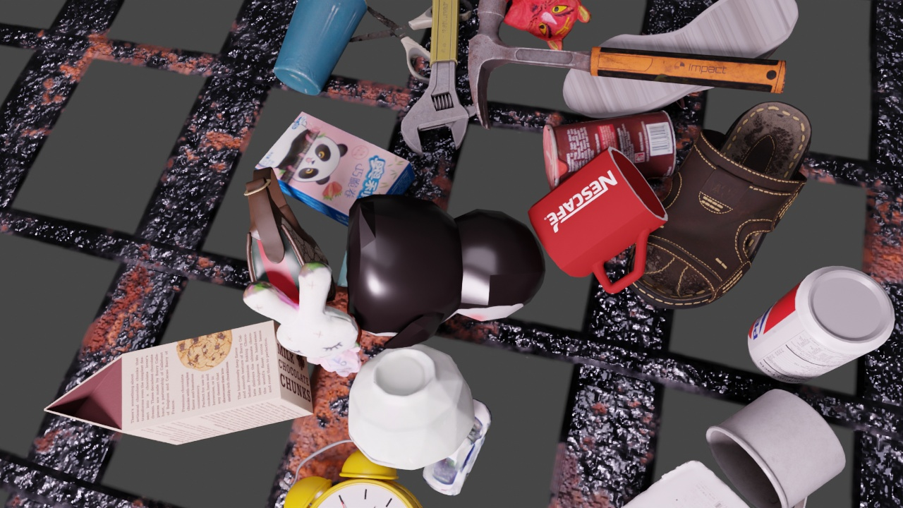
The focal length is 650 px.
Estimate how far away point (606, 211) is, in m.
0.567
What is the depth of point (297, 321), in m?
0.529
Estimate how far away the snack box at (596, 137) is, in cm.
66.5
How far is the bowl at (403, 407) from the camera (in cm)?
57.3
